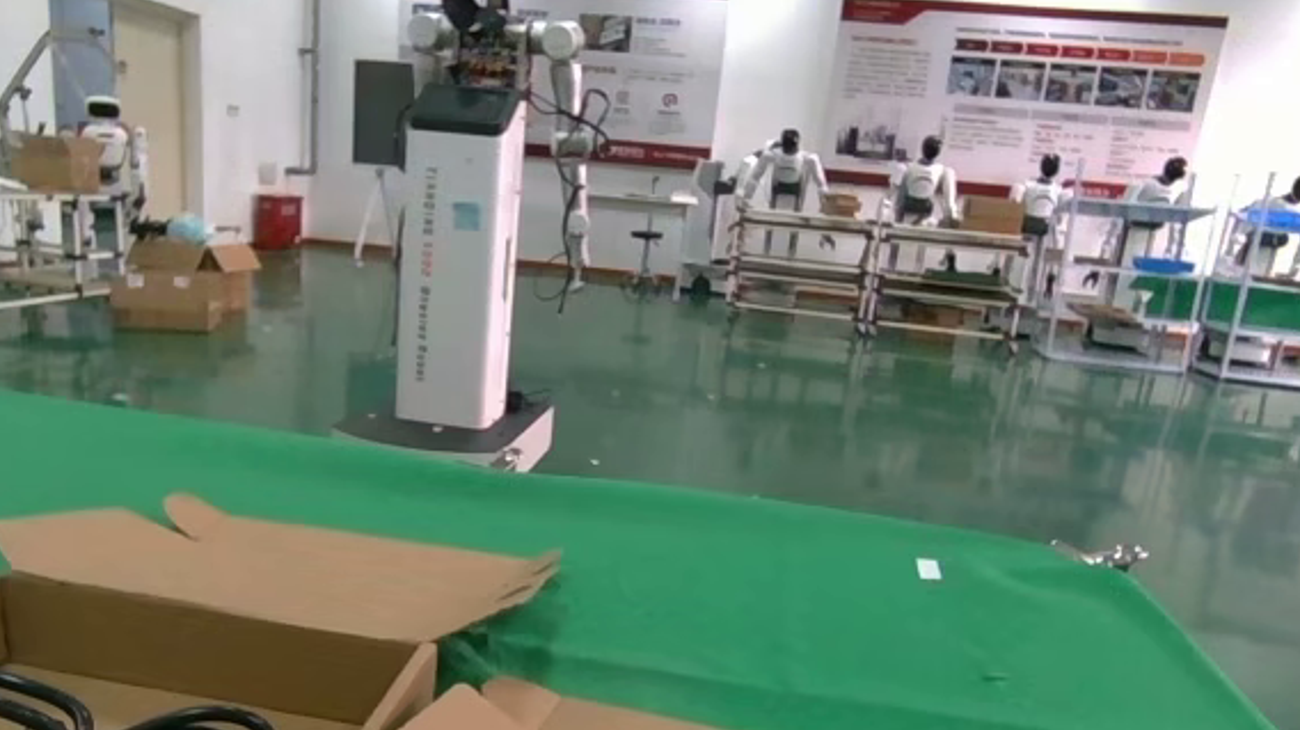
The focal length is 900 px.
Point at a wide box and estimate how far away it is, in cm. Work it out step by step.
Pixel: (51, 163)
Opposite edges: (54, 190), (58, 136)
Span in the image = √((58 − 54)² + (190 − 136)²) = 54 px
Physical span ≈ 28.4 cm
Depth = focal length × physical span ÷ span in the image = 900 × 28.4 ÷ 54 = 473.3 cm
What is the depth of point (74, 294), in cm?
509.8
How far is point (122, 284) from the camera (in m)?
4.759
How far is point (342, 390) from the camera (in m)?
3.997
